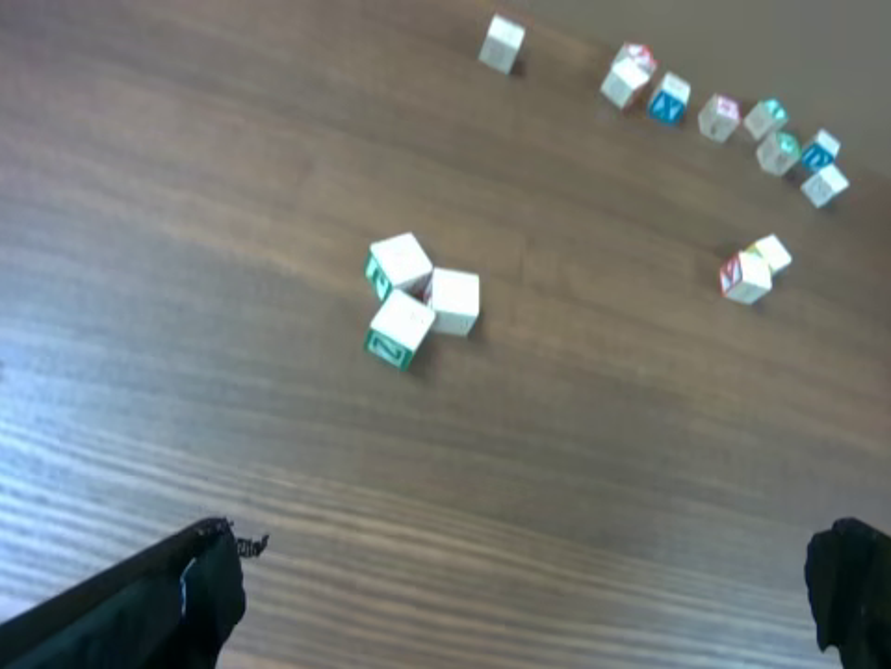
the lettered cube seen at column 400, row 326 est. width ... 2.9cm
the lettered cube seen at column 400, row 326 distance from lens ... 35.3cm
